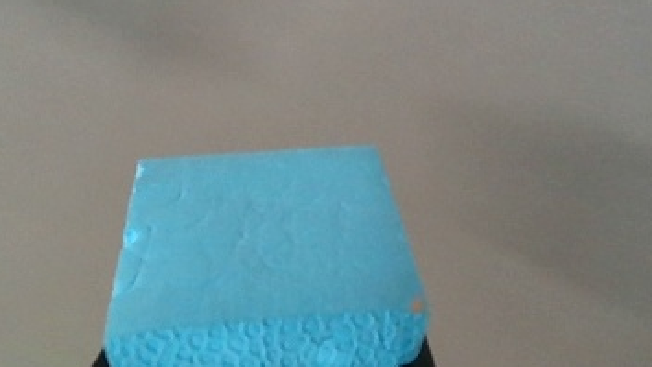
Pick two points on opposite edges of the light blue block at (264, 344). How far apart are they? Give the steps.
Real size ≈ 5.5 cm
Endpoints: (108, 354), (422, 335)
Size in the image = sqrt((422 - 108)^2 + (354 - 335)^2) = 315 px
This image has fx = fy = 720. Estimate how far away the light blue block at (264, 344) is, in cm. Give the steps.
Distance = focal length * real size / size in the image = 720 * 5.5 / 315 = 12.6 cm
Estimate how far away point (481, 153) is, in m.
0.358
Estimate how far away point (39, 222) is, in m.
0.433
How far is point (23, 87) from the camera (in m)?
0.400
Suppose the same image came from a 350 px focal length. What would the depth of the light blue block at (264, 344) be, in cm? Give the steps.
Distance = focal length * real size / size in the image = 350 * 5.5 / 315 = 6.1 cm
